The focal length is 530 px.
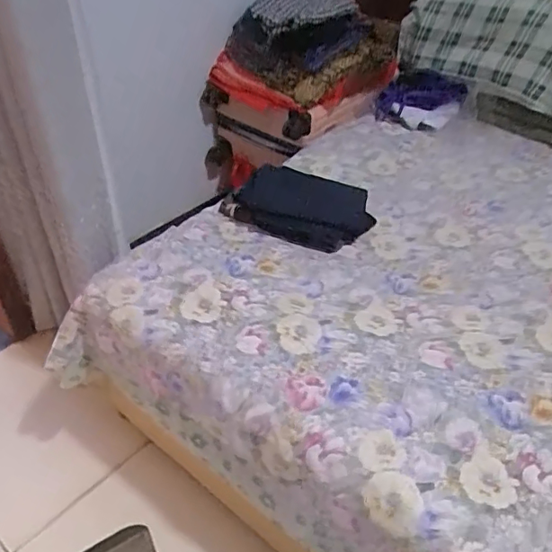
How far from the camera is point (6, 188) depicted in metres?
1.36

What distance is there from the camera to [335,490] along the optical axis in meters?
0.89

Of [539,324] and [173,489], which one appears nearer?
[539,324]

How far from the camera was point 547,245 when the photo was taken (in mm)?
1338

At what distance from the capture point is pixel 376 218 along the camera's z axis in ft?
4.44

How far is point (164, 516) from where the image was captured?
4.338 feet

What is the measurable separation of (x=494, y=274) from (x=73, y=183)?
99.1 centimetres

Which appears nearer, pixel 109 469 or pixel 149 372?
pixel 149 372

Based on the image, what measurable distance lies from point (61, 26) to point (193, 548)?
1.17 meters

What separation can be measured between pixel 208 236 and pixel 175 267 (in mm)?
130

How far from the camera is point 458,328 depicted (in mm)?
1107

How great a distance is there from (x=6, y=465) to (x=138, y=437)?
1.190 ft

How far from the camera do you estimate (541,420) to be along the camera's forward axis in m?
0.94

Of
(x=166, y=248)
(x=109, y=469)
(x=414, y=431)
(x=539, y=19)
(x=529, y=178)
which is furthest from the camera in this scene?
(x=539, y=19)

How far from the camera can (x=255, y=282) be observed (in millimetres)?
1172

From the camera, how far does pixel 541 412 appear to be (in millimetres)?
958

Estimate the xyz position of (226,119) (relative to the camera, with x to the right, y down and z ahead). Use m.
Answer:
(-0.161, -0.506, 1.709)

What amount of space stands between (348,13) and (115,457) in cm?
140.9

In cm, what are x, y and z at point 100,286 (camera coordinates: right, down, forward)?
(-39.7, 2.3, 119.7)

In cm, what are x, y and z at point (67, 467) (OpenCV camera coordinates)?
(-55.6, 51.0, 141.5)

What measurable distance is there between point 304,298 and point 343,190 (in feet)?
1.07

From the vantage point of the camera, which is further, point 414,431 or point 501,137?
point 501,137

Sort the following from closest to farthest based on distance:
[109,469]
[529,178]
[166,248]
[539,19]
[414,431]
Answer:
[414,431] → [166,248] → [109,469] → [529,178] → [539,19]
